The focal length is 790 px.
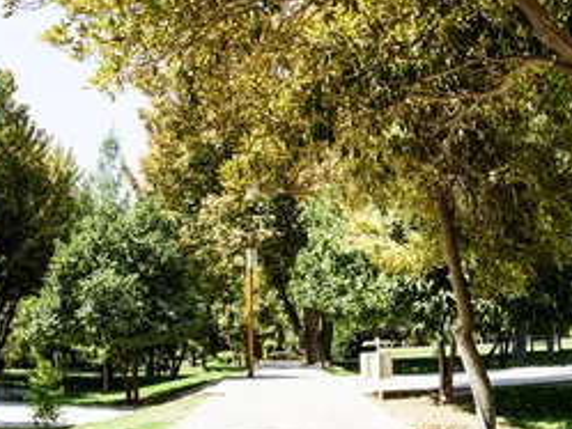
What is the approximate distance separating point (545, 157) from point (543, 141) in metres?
0.28

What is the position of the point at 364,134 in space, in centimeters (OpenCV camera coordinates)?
(92, -93, 937)

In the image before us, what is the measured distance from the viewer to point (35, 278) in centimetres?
3256

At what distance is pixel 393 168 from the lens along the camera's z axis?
10.3m

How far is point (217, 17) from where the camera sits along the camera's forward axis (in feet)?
22.9

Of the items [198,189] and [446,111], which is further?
[198,189]

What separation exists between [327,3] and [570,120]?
4.06 meters

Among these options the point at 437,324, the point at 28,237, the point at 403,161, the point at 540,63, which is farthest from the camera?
the point at 28,237

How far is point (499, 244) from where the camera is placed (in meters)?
11.7

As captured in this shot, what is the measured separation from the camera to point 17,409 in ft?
80.1

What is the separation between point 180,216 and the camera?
105 feet

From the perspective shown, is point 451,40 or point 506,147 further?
point 506,147

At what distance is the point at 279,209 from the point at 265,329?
72.7ft

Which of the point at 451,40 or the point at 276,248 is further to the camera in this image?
the point at 276,248

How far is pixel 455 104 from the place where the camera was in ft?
31.4

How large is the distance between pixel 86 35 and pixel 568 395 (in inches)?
556

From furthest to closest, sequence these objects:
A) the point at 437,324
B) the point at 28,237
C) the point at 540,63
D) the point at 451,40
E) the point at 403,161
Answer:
the point at 28,237 > the point at 437,324 > the point at 403,161 > the point at 451,40 > the point at 540,63

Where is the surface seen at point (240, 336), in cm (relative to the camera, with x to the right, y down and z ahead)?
(-293, 782, 5006)

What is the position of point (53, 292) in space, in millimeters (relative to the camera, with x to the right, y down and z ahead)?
(-7024, 2390, 23872)

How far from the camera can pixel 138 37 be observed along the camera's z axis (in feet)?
23.1

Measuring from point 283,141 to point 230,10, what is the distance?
2.93 metres

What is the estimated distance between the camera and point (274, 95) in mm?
9379

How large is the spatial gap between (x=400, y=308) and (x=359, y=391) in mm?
5133
